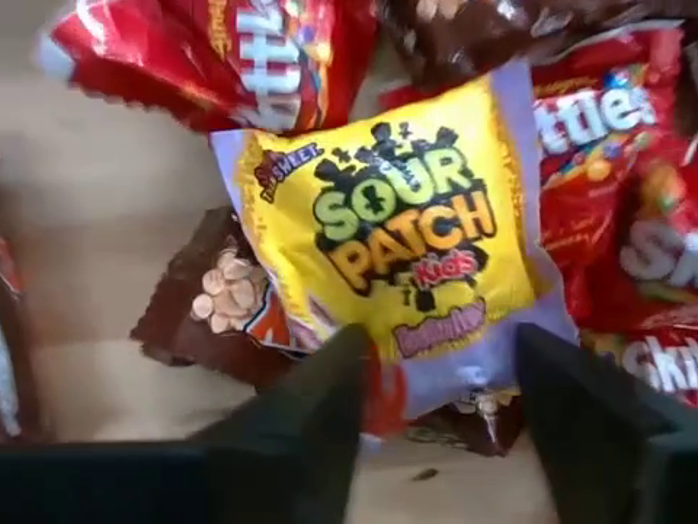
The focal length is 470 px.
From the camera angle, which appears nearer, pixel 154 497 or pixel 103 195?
pixel 154 497

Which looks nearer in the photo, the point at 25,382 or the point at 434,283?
the point at 434,283

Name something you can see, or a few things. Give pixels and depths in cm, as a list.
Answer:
- yellow packet [402,249]: 9.2 cm

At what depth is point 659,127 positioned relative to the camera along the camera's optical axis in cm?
11.0

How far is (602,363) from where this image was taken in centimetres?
7.8

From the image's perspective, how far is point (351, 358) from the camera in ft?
0.28

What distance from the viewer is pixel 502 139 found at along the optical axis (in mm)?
93

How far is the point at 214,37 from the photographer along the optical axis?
10.1 cm

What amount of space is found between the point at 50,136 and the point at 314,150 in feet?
0.26

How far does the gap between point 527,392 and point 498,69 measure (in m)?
0.07

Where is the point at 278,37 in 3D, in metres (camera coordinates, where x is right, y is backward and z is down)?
(-0.015, -0.103, -0.048)

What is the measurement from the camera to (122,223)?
0.13 meters

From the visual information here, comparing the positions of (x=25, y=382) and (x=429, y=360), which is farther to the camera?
(x=25, y=382)

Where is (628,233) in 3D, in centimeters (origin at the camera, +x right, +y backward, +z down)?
(6.6, -10.4, -0.7)

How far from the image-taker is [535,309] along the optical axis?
0.09 meters

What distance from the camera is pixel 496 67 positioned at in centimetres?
10.8

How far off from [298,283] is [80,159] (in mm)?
74

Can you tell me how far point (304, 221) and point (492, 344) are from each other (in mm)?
45
